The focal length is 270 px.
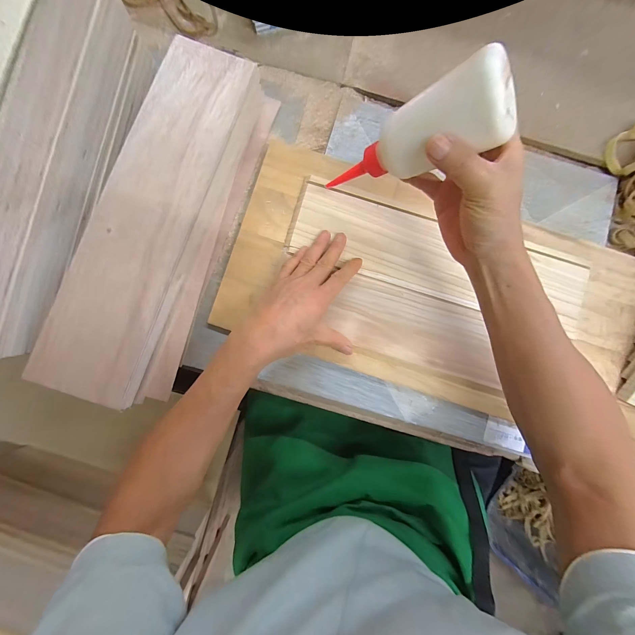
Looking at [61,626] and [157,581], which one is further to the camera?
[157,581]

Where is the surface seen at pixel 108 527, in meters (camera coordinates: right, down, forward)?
(-0.181, 0.182, 0.236)

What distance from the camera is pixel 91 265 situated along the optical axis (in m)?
0.261

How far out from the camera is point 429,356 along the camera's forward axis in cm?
33.7

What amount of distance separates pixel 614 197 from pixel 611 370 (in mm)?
238

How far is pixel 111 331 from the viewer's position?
0.259m

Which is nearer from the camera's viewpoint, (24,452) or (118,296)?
(118,296)

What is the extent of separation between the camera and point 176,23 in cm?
37.1

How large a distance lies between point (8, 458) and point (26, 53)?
60.4 centimetres

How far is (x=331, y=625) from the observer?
8.03 inches

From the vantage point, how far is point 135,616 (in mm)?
193

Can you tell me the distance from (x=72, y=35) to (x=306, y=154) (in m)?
0.237

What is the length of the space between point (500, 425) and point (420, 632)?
0.795ft

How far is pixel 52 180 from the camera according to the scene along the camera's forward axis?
256 millimetres

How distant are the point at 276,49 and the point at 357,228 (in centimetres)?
28.7

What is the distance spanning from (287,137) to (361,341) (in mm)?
293

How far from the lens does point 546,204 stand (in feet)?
1.204

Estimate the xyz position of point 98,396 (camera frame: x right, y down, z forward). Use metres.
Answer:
(-0.204, 0.073, 0.253)

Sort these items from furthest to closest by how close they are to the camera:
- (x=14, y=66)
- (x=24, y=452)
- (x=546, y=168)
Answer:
1. (x=24, y=452)
2. (x=546, y=168)
3. (x=14, y=66)

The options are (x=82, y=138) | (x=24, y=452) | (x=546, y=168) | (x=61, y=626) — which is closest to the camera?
(x=61, y=626)

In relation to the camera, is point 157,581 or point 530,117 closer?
point 157,581

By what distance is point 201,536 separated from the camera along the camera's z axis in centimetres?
56.5

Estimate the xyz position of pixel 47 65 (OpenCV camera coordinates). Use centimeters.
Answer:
(-22.9, -21.4, 23.1)
